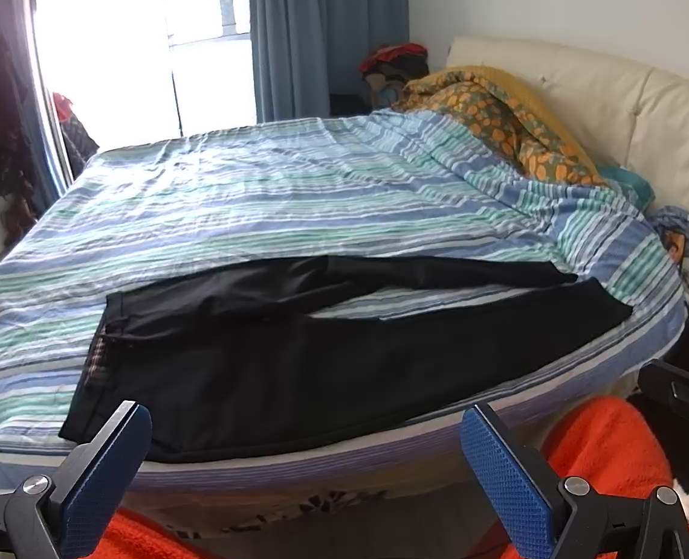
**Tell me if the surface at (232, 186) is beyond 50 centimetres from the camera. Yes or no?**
yes

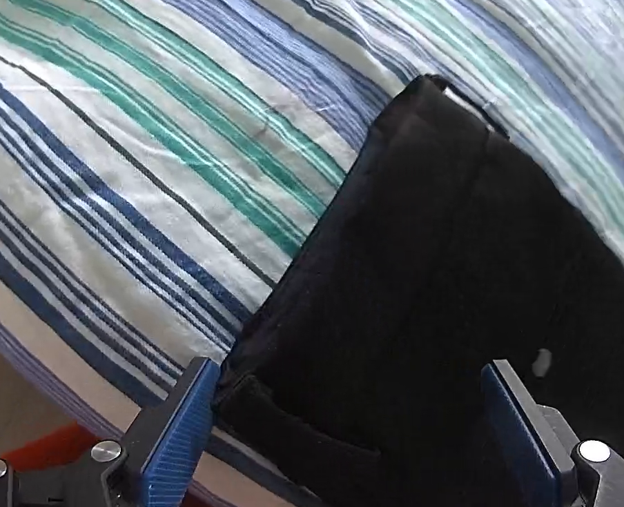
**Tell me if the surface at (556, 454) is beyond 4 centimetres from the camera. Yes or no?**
yes

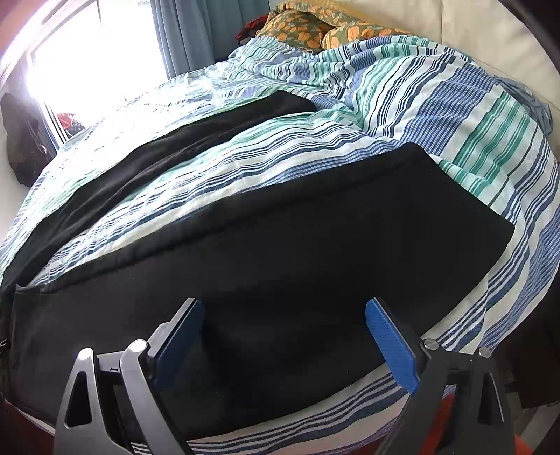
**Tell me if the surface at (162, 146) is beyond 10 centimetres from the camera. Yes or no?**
yes

